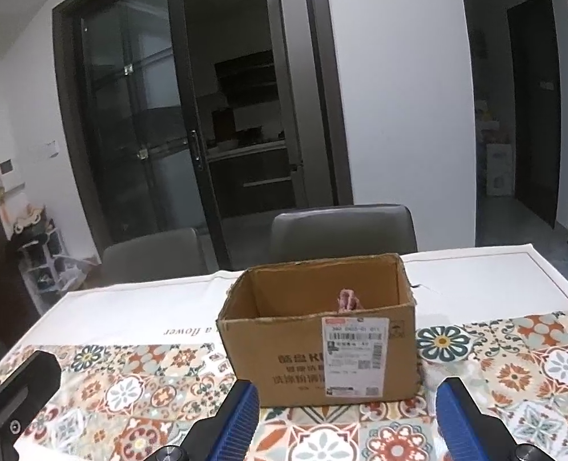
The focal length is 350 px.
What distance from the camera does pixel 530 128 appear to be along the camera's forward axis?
8.543 feet

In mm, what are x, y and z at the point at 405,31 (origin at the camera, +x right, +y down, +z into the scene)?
(461, -877, 1272)

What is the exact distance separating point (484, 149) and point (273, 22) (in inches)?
101.44

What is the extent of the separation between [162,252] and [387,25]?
1.24 metres

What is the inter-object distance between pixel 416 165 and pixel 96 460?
5.008ft

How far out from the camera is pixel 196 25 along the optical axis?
3.28 m

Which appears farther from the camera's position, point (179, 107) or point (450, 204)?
point (179, 107)

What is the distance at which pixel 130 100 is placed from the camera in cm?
171.9

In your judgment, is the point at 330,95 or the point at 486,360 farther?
the point at 330,95

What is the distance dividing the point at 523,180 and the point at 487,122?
76.2 cm

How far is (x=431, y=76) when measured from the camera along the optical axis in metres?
1.32

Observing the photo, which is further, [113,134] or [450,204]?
[113,134]

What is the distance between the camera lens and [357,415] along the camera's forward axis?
39.3 cm

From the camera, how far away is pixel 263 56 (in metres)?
3.32

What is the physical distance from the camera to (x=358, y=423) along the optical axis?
380mm

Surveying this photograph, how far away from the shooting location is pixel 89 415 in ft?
1.57

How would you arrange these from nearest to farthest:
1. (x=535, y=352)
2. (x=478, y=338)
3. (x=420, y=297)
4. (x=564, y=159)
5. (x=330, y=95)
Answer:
(x=535, y=352) → (x=478, y=338) → (x=420, y=297) → (x=330, y=95) → (x=564, y=159)

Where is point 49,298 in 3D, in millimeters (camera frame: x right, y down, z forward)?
(-1540, 348, 1888)

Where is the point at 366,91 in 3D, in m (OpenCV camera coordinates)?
(0.326, -0.610, 1.407)

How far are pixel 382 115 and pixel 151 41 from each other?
1252mm

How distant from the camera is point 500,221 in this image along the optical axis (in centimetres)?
260.0

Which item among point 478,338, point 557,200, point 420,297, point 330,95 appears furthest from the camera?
point 557,200

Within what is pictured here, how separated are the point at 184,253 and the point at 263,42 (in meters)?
3.04
